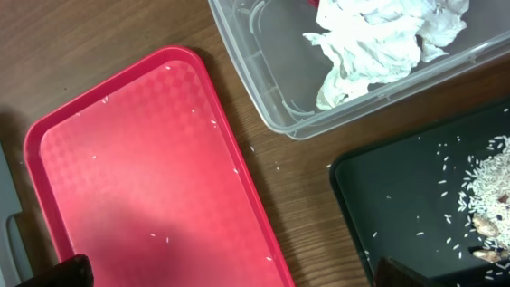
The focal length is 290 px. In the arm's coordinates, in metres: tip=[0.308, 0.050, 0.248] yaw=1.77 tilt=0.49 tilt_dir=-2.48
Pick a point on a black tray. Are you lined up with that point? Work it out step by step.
Black tray: pixel (386, 175)
Going straight down, the gripper lands at: (283, 192)
Offset right in the image ≈ 0.111 m
Offset up in the image ≈ 0.024 m
Image right, in the arm's axes = (cos(yaw), sin(yaw)) = (cos(1.77), sin(1.77)) = (-0.198, 0.980)
Image up, in the arm's axes = (-sin(yaw), cos(yaw)) = (-0.980, -0.198)
Move = offset right × image right + offset up × image up = 0.111 × (-0.198, 0.980) + 0.024 × (-0.980, -0.198) = (-0.045, 0.104) m
New position = tip + move = (0.308, 0.050) + (-0.045, 0.104) = (0.263, 0.154) m
Length of the move = √((-0.045)² + 0.104²) = 0.113 m
Lined up (within 0.02 m)? 0.113 ≥ 0.02, so no
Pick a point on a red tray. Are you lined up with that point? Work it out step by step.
Red tray: pixel (146, 189)
Going straight down, the gripper lands at: (283, 192)
Offset right in the image ≈ -0.180 m
Offset up in the image ≈ -0.001 m
Image right, in the arm's axes = (cos(yaw), sin(yaw)) = (cos(1.77), sin(1.77)) = (-0.198, 0.980)
Image up, in the arm's axes = (-sin(yaw), cos(yaw)) = (-0.980, -0.198)
Move = offset right × image right + offset up × image up = -0.180 × (-0.198, 0.980) + (-0.001) × (-0.980, -0.198) = (0.037, -0.176) m
New position = tip + move = (0.308, 0.050) + (0.037, -0.176) = (0.345, -0.126) m
Length of the move = √(0.037² + (-0.176)²) = 0.180 m
Lined up (within 0.02 m)? 0.180 ≥ 0.02, so no
